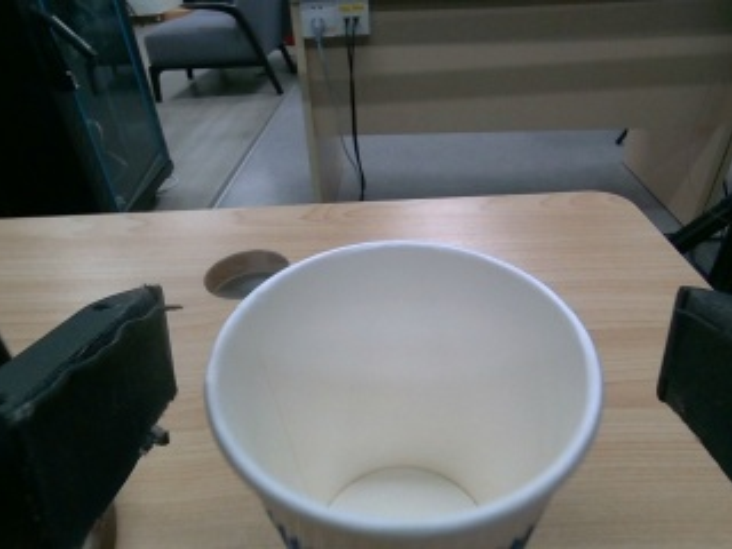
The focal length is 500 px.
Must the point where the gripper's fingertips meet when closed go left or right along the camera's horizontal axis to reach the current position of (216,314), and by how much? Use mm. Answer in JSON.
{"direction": "left", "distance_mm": 89}

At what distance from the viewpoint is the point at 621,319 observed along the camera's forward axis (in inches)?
9.44

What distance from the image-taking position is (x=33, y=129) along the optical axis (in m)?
1.261

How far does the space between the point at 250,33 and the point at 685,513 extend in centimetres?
320.4

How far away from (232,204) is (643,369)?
5.829ft

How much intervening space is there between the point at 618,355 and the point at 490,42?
4.060 feet

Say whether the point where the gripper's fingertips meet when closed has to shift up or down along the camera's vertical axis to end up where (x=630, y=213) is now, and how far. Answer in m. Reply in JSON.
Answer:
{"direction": "up", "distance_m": 0.046}

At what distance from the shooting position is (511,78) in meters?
1.314

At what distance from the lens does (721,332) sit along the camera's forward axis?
0.244 feet

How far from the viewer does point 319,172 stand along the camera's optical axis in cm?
151.2

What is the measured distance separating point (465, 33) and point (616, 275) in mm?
1166

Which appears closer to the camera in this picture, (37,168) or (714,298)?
(714,298)

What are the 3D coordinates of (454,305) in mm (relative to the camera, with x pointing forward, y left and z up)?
(111, -20, -7)

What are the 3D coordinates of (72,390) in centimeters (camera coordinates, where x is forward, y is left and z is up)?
(6.1, 3.6, -1.4)

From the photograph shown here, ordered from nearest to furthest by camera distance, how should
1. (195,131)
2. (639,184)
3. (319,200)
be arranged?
(319,200), (639,184), (195,131)

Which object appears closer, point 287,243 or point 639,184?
point 287,243

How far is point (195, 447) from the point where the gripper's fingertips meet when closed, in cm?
12.8

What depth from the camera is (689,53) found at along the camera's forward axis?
49.90 inches

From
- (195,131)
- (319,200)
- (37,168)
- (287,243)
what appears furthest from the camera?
(195,131)

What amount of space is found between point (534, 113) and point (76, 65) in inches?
50.63

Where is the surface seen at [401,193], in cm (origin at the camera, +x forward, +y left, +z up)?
(186.9, -13.4, 30.5)

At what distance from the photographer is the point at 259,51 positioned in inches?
116.30

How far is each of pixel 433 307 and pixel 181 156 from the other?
2409mm

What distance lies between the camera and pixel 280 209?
0.358 m

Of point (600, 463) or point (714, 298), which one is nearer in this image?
point (714, 298)

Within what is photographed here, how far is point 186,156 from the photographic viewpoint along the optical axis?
2291mm

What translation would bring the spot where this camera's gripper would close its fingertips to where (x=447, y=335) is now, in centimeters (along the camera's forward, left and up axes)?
(0.4, -0.8, -0.8)
